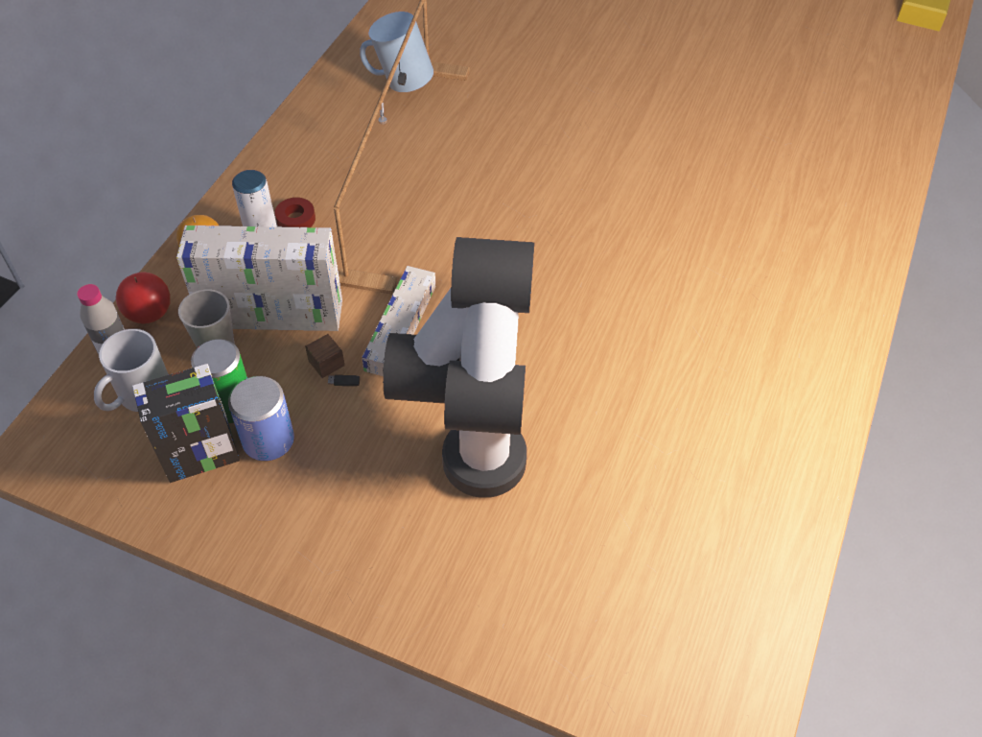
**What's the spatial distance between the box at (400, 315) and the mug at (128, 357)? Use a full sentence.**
The distance separating the box at (400, 315) and the mug at (128, 357) is roughly 0.4 m.

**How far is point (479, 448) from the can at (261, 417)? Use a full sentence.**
The vector from point (479, 448) to the can at (261, 417) has a length of 0.3 m.

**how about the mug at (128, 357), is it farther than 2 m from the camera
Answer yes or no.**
No.

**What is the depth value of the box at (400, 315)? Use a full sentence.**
In this image, the depth of the box at (400, 315) is roughly 1.6 m.

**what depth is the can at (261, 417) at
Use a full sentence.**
The picture puts the can at (261, 417) at a depth of 1.4 m.

